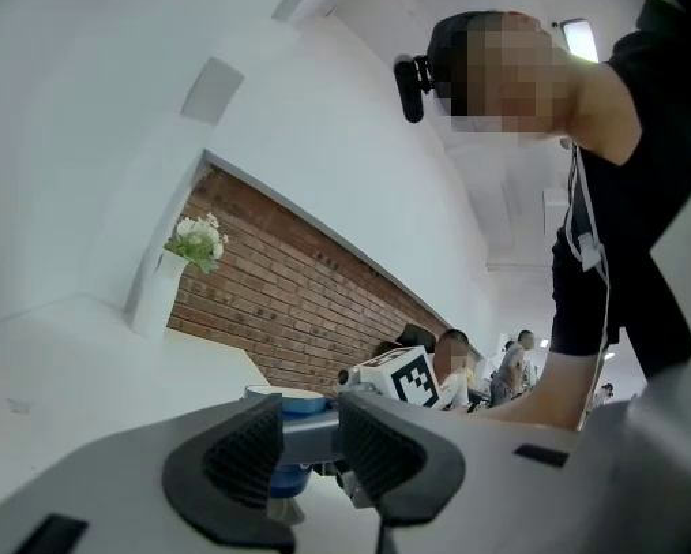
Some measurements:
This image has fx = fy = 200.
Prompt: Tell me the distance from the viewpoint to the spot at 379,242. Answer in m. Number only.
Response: 1.3

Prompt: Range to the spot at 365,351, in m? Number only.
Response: 1.4

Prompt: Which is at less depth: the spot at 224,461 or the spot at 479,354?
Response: spot at 224,461

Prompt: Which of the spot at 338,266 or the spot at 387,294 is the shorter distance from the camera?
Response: spot at 338,266

